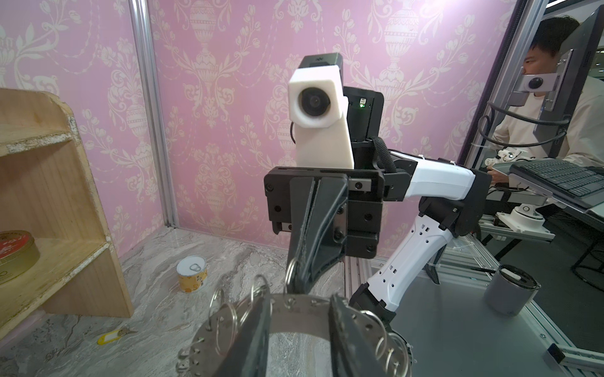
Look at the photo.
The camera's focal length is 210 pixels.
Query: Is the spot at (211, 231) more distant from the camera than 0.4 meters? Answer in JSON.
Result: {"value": true}
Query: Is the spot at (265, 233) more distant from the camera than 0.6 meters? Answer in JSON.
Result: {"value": true}
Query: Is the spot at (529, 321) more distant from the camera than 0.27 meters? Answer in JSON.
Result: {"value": true}
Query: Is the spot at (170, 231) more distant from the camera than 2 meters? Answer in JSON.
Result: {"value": false}
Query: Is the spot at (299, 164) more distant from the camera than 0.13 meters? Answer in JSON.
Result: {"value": true}
